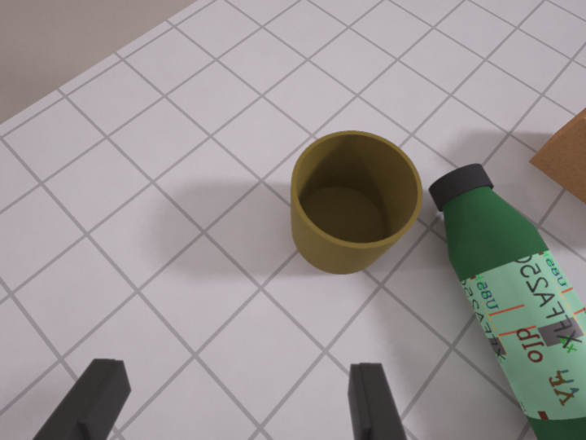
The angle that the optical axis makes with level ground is 68 deg.
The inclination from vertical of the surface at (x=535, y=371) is 32 deg.
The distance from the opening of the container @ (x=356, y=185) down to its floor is 2.0 inches.
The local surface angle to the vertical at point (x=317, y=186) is 3 deg.
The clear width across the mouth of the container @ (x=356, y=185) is 2.2 inches.
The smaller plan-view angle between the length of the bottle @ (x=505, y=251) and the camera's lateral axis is 73 deg.
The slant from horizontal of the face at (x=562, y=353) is 23 deg.
